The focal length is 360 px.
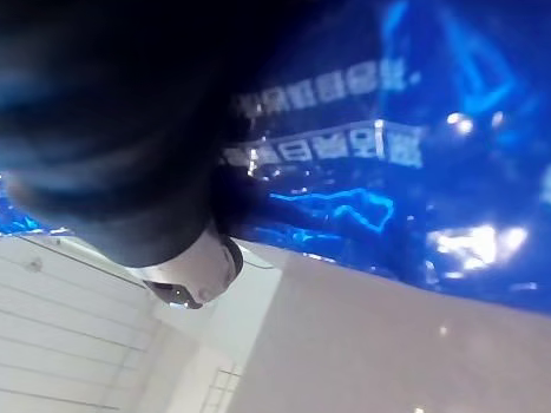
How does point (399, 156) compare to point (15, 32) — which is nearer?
point (15, 32)

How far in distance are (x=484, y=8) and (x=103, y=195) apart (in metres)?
0.067

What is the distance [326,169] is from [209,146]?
0.026 m

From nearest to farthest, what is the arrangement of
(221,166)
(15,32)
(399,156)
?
(15,32), (399,156), (221,166)

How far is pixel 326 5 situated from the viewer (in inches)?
2.32

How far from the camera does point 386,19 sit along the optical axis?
56 millimetres

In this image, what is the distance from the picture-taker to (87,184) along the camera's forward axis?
0.215 ft

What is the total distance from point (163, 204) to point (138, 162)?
0.49 inches

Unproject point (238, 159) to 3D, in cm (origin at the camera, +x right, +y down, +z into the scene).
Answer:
(-0.9, -1.1, 8.2)

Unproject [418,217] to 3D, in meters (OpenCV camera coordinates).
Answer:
(0.025, 0.002, 0.069)

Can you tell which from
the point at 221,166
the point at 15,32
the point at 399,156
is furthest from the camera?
the point at 221,166

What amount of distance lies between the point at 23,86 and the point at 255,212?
0.175 ft

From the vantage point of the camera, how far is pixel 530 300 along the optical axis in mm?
64

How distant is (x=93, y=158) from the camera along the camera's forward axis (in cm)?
6.1

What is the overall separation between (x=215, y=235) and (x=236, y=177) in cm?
1.9

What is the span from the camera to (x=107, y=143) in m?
0.059

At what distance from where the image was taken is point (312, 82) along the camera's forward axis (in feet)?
0.216

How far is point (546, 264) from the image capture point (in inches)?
2.38

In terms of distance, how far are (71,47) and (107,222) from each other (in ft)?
0.121

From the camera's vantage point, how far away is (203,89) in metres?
0.066

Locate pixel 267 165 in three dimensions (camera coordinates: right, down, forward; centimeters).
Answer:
(-0.2, -0.9, 8.0)
